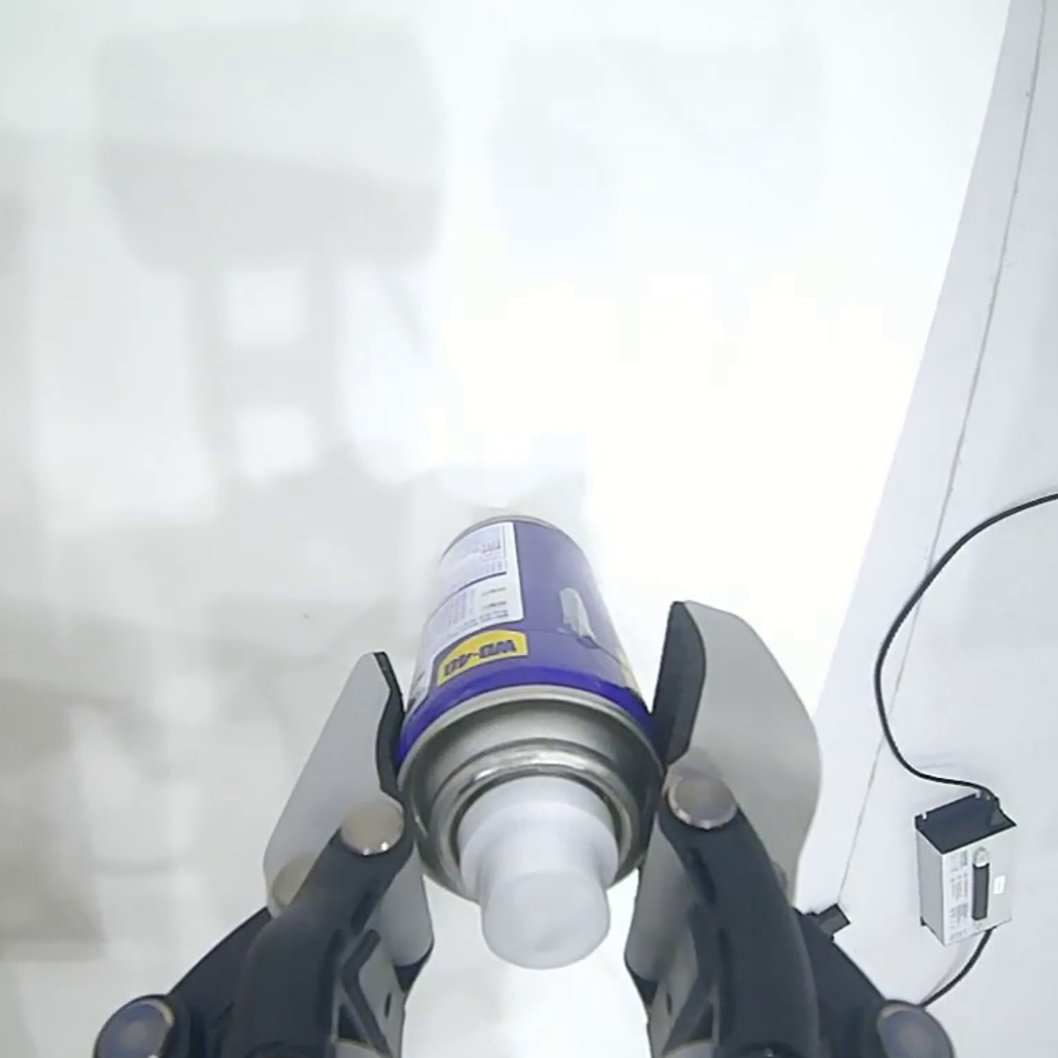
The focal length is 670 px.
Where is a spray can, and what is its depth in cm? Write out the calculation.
Position in the image: (527, 778)
Edges: (400, 782), (645, 705)
Size in the image = √((645 − 400)² + (782 − 705)²) = 257 px
True size ≈ 3.7 cm
Distance from the camera = focal length × true size / size in the image = 670 × 3.7 / 257 = 9.6 cm
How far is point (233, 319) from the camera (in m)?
0.154
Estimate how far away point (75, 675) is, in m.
0.186
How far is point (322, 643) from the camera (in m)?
0.193
